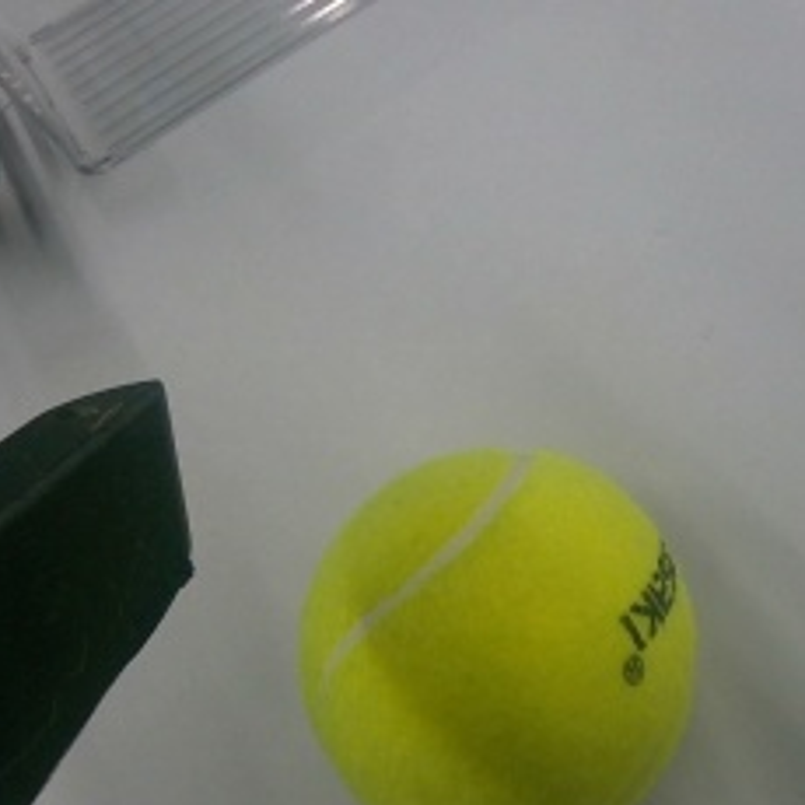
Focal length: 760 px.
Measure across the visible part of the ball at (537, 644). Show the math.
Real span ≈ 6.1 cm
Edge pixels: (299, 644), (694, 644)
Span in the image = 694 − 299 = 395 px
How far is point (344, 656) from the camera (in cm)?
10.9
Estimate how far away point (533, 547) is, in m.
0.11
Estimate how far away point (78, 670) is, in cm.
6.8
